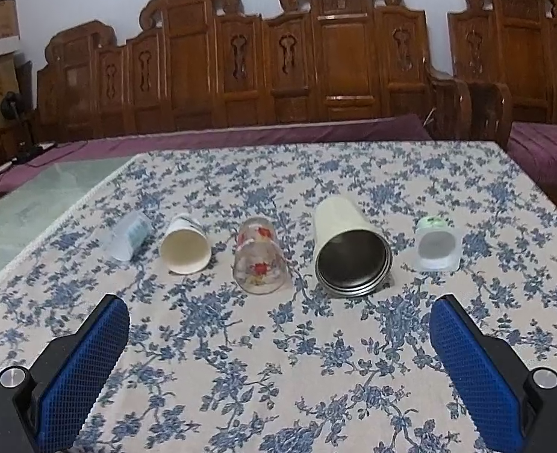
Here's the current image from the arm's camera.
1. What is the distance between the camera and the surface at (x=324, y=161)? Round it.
approximately 0.82 m
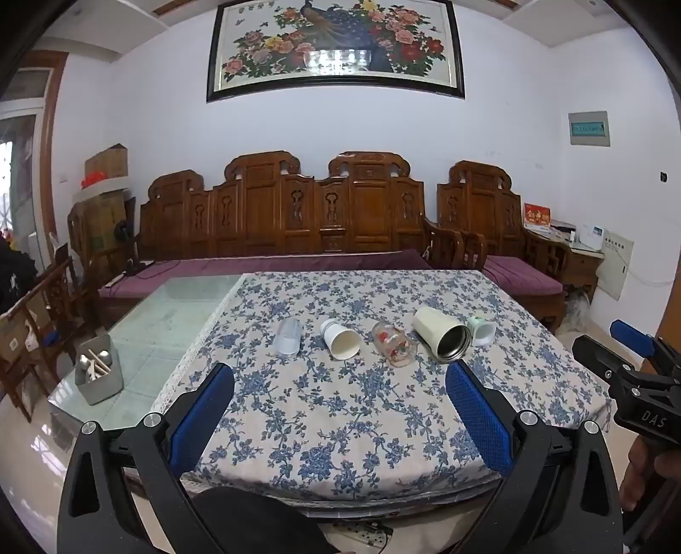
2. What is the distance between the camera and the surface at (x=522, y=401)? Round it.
approximately 0.39 m
